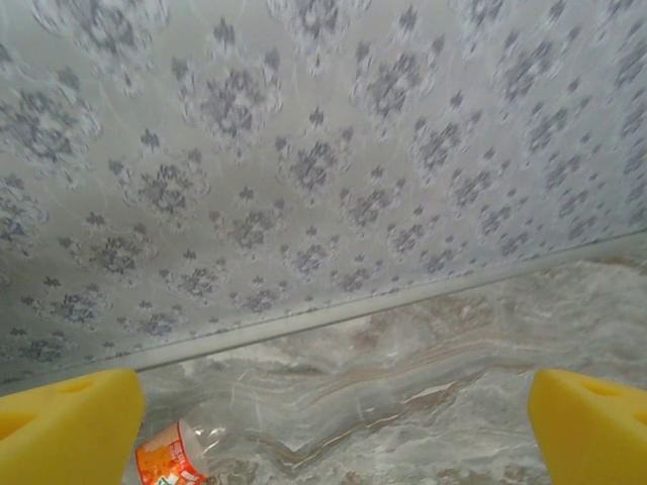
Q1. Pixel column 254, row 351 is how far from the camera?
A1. 46.1 cm

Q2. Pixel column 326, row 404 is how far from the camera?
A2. 42.9 cm

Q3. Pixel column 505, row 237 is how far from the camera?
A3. 51.9 cm

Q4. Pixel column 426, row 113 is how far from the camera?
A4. 31.7 cm

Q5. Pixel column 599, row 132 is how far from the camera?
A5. 40.3 cm

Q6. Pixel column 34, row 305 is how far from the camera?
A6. 35.5 cm

